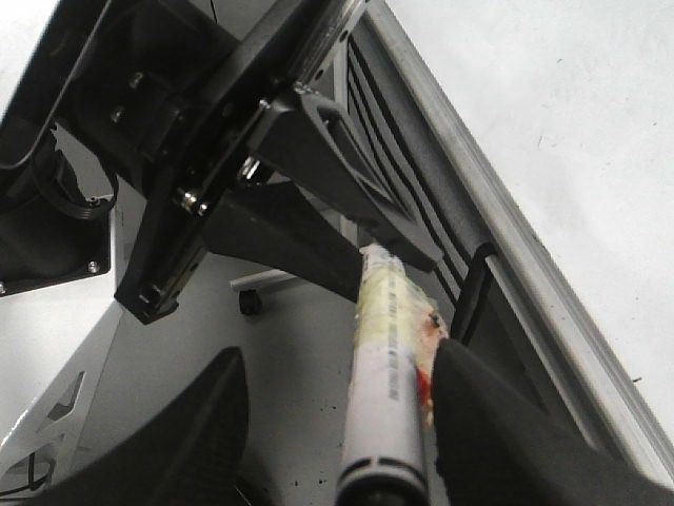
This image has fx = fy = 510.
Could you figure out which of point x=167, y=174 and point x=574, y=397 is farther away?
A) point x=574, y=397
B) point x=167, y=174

A

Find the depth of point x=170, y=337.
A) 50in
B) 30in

A

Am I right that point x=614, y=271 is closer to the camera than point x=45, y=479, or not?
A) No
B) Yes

B

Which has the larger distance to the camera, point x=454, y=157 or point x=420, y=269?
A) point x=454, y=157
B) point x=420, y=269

A

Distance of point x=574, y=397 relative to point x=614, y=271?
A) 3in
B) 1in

A

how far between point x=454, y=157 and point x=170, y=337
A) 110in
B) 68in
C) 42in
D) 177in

C

